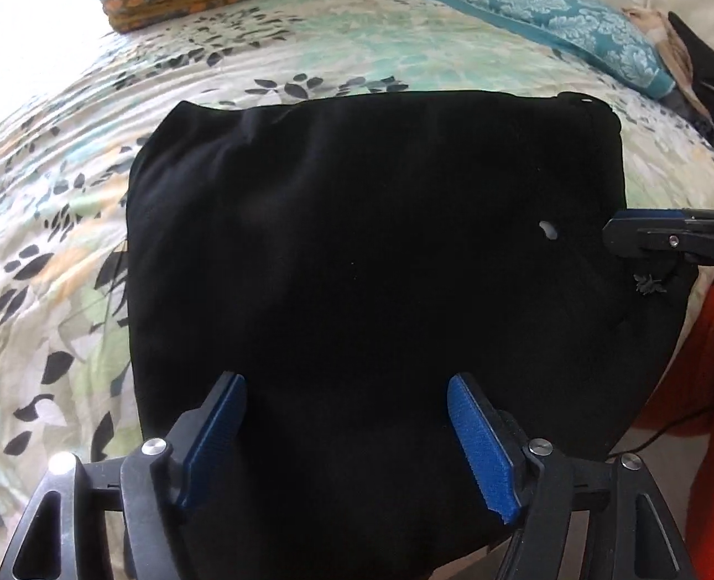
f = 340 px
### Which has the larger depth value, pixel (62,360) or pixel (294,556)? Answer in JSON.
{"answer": "pixel (62,360)"}

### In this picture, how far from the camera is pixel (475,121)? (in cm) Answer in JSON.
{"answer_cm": 15.9}

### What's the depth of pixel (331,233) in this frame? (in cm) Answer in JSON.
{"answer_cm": 13.5}

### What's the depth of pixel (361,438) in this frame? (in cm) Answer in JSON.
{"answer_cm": 11.2}

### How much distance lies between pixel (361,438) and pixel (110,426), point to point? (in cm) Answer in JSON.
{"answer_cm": 12.1}

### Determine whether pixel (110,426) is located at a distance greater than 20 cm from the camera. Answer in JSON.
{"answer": false}

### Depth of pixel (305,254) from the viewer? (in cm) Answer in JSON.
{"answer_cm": 13.2}

